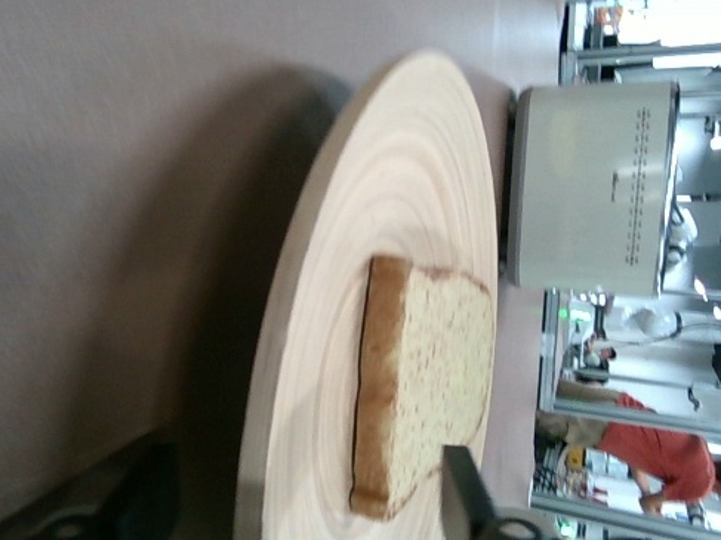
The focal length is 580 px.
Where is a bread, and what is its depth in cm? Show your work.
Position in the image: (425, 354)
Opposite edges: (416, 489), (432, 270)
Span in pixels = √((432 - 416)² + (489 - 270)²) = 220 px
Actual span ≈ 10.9 cm
Distance from the camera = focal length × actual span / span in pixels = 580 × 10.9 / 220 = 28.7 cm
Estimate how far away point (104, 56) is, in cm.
13.2
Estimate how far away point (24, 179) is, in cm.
11.6
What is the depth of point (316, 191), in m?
0.156
